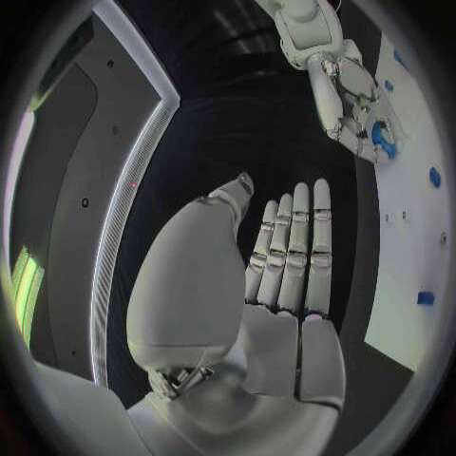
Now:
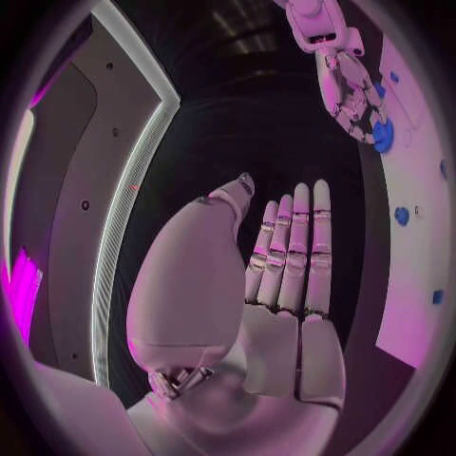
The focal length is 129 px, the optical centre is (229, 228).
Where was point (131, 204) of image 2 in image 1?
[130, 203]
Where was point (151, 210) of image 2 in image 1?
[151, 209]
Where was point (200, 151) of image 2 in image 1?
[200, 151]
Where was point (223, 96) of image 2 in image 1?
[223, 96]
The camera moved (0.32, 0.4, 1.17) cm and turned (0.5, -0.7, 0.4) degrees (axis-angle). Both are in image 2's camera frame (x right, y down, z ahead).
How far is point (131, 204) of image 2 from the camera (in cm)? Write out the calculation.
Match in image 1: (130, 203)
Lens distortion: too large to triangulate
Estimated depth ≈ 119.7 cm
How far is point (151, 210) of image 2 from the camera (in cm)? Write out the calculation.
Match in image 1: (151, 209)
Lens distortion: too large to triangulate
Estimated depth ≈ 97.8 cm
